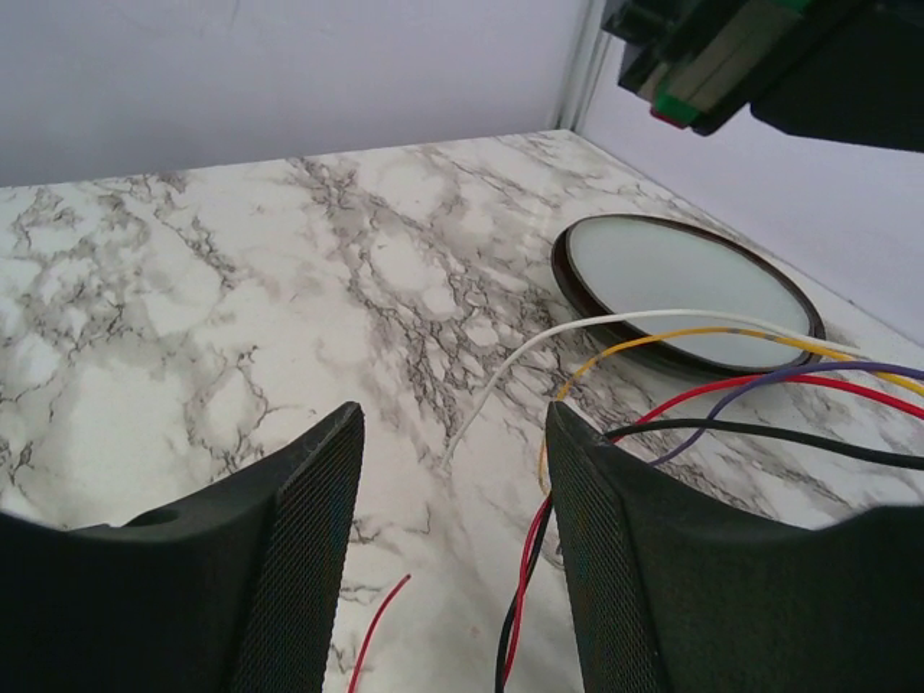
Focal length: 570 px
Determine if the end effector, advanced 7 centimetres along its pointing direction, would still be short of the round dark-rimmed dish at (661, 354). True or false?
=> True
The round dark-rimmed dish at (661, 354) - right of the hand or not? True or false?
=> True
